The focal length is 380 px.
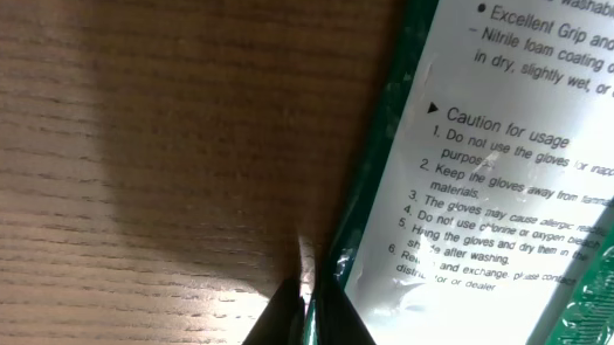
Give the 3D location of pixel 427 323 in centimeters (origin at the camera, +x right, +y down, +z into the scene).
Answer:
(2.9, 3.7, 9.3)

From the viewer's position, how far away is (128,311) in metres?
0.094

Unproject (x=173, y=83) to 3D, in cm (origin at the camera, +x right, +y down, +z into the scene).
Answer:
(-2.6, -1.7, 7.3)

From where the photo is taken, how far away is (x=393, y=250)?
3.31 inches

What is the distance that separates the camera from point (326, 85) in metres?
0.077

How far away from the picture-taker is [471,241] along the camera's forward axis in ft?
0.276

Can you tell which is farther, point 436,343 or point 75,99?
point 436,343

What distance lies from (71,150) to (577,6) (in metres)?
0.099

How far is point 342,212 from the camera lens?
0.089 metres

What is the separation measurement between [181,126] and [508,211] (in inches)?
2.81

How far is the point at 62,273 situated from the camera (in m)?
0.087

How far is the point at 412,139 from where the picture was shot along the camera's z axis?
2.96 inches

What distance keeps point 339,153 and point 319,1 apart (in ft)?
0.102

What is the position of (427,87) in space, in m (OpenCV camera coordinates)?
(0.023, -0.016, 0.071)

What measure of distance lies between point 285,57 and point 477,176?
4.6 centimetres

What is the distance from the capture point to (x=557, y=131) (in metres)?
0.076

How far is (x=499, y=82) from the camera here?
71mm

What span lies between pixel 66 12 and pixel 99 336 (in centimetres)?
7.6

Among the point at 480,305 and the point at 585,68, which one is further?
the point at 480,305
